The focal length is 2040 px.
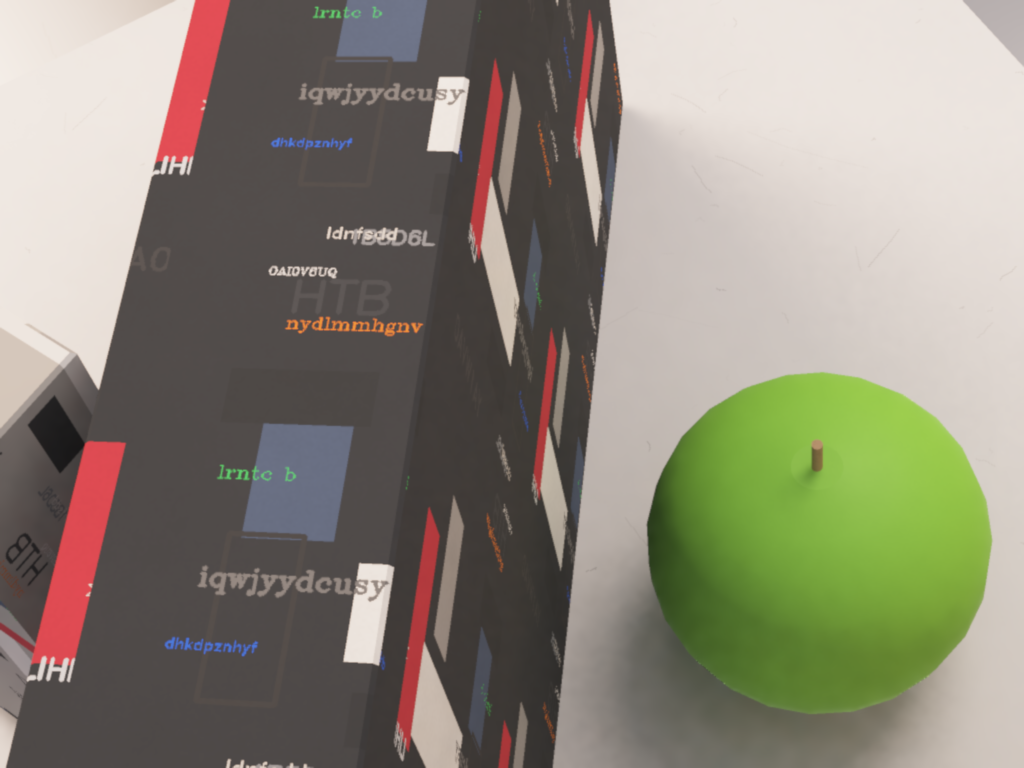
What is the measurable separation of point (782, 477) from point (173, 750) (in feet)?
0.607

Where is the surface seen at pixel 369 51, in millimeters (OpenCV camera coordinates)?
(-26, -61, 373)

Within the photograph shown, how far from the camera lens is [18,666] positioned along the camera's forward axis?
432 millimetres

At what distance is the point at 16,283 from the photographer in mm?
599

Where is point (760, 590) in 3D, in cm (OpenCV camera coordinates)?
(5.5, 4.5, 44.8)

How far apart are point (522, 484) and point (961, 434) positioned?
0.148 metres

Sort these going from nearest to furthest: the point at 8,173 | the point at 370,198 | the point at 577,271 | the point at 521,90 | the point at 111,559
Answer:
1. the point at 111,559
2. the point at 370,198
3. the point at 521,90
4. the point at 577,271
5. the point at 8,173

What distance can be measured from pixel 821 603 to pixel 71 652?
0.186 m

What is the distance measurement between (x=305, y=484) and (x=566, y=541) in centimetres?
19.1

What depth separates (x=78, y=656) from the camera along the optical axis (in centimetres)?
31.7

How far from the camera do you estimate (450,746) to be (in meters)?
0.369

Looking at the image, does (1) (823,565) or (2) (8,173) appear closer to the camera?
(1) (823,565)

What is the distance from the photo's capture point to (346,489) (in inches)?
12.84

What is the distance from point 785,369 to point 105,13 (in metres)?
0.254

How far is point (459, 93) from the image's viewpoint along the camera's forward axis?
0.365 m

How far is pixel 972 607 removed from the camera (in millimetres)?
463

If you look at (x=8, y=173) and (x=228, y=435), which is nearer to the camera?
(x=228, y=435)

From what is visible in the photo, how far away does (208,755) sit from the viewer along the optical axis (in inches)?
12.03

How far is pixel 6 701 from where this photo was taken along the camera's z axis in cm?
50.6

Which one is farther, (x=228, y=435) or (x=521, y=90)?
(x=521, y=90)

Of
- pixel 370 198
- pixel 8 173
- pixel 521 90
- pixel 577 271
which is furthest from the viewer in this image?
pixel 8 173

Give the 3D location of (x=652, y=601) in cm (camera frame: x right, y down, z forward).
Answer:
(3.6, 5.6, 52.0)

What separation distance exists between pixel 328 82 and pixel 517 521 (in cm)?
11.2
